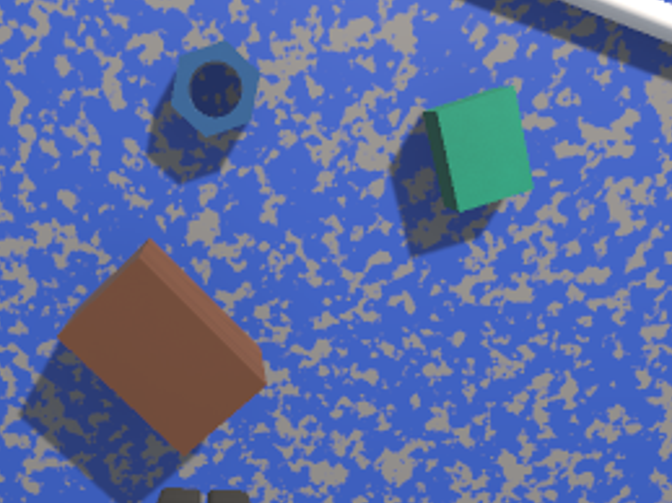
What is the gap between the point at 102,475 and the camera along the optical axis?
23.8 cm

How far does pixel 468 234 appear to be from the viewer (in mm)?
244

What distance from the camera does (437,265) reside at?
244mm

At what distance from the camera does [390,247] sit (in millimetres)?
240

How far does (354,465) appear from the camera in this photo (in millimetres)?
255

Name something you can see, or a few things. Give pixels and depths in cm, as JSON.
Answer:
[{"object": "block", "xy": [167, 348], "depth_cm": 19.8}, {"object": "nut", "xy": [214, 55], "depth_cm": 20.4}]
